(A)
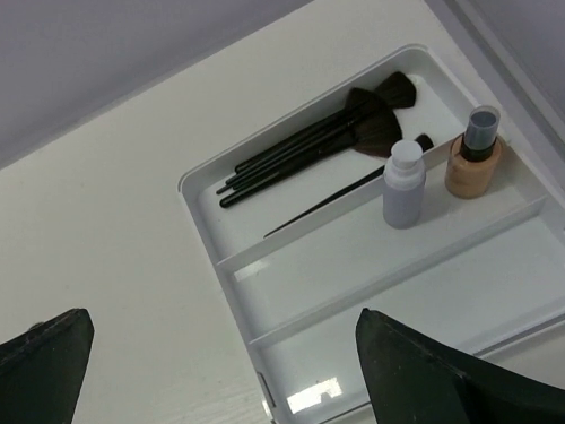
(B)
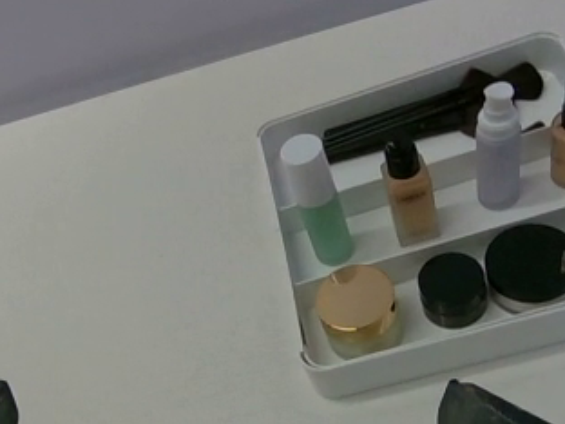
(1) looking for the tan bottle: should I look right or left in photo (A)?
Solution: Right.
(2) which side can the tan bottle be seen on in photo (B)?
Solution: Right.
